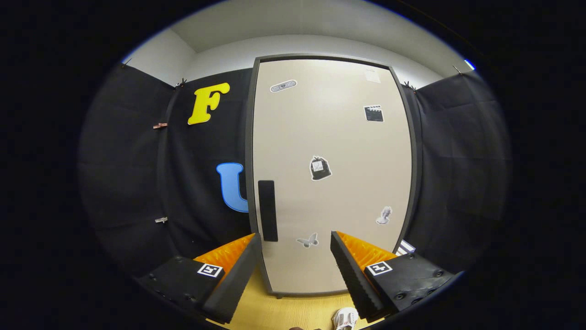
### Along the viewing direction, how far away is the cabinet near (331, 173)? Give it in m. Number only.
0.275

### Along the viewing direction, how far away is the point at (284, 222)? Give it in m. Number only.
0.286

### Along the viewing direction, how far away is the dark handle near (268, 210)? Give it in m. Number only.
0.282

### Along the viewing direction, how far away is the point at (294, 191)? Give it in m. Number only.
0.280

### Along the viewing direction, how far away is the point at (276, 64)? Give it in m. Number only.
0.259

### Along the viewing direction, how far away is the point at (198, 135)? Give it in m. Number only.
0.716

